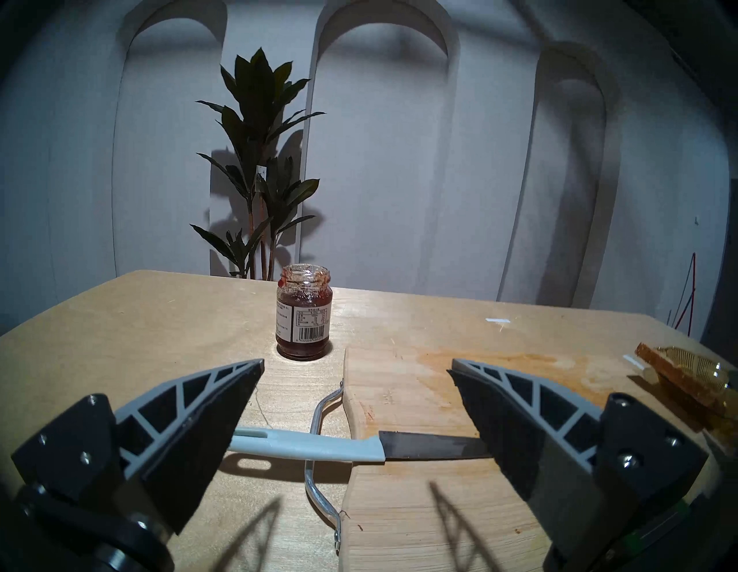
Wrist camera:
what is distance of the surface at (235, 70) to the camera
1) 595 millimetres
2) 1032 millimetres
2)
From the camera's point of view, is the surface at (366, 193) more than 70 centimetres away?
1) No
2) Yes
2)
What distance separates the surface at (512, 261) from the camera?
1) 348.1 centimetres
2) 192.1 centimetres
2)
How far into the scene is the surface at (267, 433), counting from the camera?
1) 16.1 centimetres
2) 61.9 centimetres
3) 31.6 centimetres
1)
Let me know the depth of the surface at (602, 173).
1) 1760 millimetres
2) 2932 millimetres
1)
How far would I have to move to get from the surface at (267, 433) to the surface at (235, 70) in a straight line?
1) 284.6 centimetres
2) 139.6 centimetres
2)
